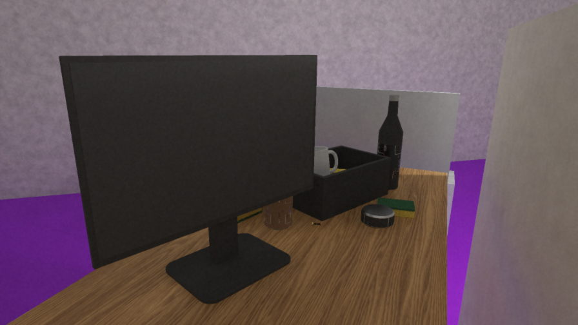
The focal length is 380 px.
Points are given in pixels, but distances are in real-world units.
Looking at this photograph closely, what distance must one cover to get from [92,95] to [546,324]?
709 mm

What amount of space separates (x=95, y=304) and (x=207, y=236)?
28.9 centimetres

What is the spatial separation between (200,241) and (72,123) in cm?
44.8

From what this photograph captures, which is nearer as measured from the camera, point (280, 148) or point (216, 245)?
point (216, 245)

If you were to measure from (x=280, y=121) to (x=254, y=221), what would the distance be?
31.6cm

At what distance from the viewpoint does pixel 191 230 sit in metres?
0.692

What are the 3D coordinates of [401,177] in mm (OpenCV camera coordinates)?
(402, 54, 1340)

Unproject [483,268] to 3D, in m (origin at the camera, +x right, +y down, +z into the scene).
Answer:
(0.571, 0.311, 1.102)

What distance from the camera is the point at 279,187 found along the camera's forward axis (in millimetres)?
837

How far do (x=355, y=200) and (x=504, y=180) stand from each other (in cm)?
38.2

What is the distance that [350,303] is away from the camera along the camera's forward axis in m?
0.673

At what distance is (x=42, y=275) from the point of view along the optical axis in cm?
228.8

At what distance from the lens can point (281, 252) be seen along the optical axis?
0.819 meters

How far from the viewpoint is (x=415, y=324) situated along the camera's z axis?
624mm

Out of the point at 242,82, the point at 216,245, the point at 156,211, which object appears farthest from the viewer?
the point at 216,245

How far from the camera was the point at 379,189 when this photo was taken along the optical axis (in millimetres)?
1145

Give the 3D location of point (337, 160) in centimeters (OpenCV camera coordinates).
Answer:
(14.2, -0.5, 111.0)

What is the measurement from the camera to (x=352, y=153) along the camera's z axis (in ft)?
4.083

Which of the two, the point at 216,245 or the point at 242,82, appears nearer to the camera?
the point at 242,82

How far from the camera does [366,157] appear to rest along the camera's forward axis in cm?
120.4

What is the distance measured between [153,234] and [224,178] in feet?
0.533

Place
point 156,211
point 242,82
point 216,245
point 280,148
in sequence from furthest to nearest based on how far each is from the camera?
point 280,148
point 216,245
point 242,82
point 156,211
